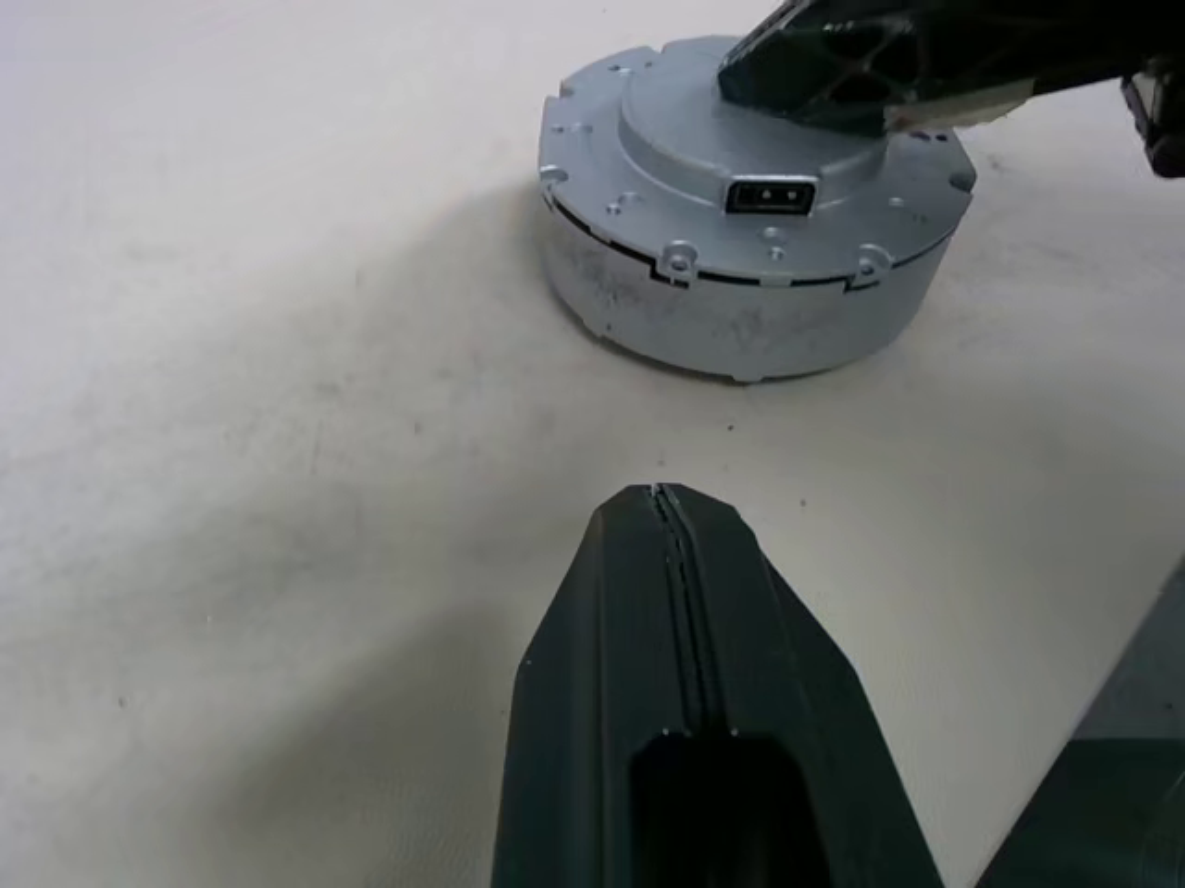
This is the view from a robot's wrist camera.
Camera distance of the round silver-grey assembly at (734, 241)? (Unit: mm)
132
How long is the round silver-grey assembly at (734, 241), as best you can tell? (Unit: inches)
3.3
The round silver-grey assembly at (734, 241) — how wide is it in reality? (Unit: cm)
5.2
